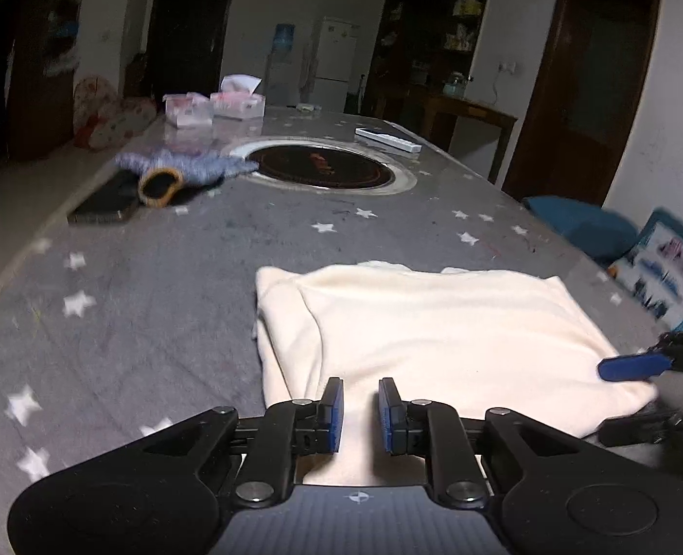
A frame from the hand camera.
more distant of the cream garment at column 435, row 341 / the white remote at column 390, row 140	white remote
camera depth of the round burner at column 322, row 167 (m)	0.54
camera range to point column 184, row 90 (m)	3.83
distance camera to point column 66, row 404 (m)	0.14
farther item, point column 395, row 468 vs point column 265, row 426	point column 395, row 468
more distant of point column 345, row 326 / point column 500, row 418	point column 345, row 326
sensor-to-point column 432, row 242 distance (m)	0.36
